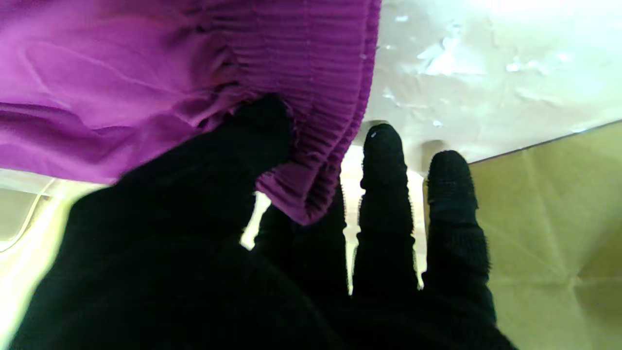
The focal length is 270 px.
Range to the ribbed waistband at (x=311, y=97), in mm? Return JSON. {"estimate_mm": 95}
farther from camera: the surface at (x=571, y=140) than the surface at (x=457, y=39)? Return JSON. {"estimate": true}
How much larger is the depth of the surface at (x=406, y=106) than that of the surface at (x=209, y=147), in mm? Return JSON. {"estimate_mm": 39}
So how much further back is the surface at (x=15, y=283) than the surface at (x=421, y=91), then, in mm? Return JSON. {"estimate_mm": 313}
What is the depth value of the surface at (x=9, y=18), in mm? Return JSON. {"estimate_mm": 90}
